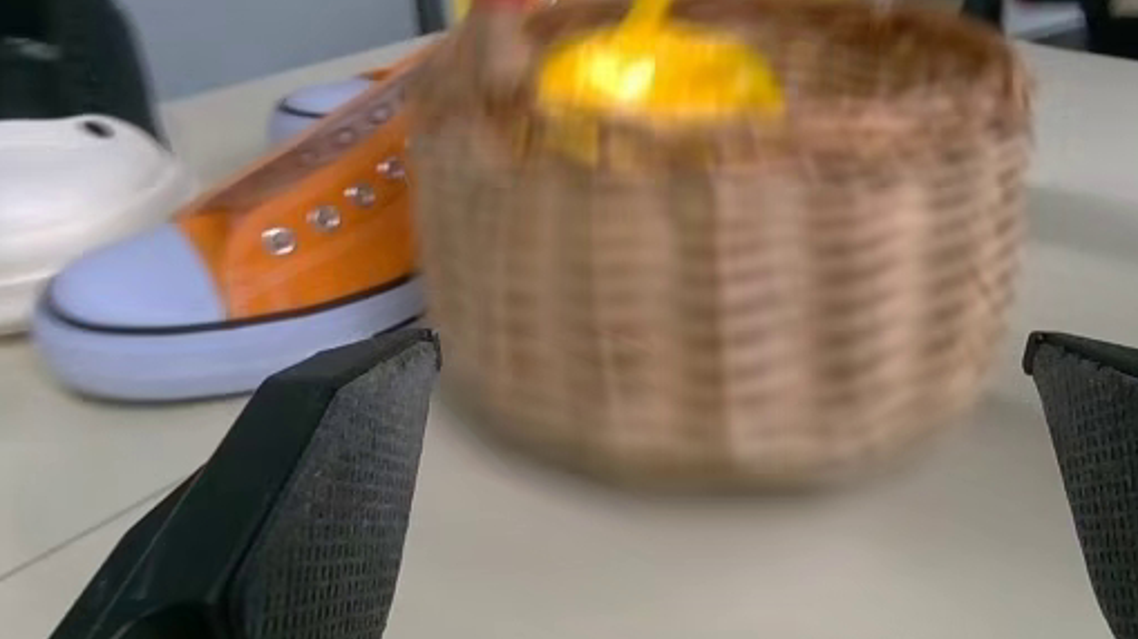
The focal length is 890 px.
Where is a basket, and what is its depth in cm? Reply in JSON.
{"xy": [727, 316], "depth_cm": 20.5}
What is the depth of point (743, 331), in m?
0.21
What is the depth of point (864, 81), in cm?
29.4
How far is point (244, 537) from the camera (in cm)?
6.0
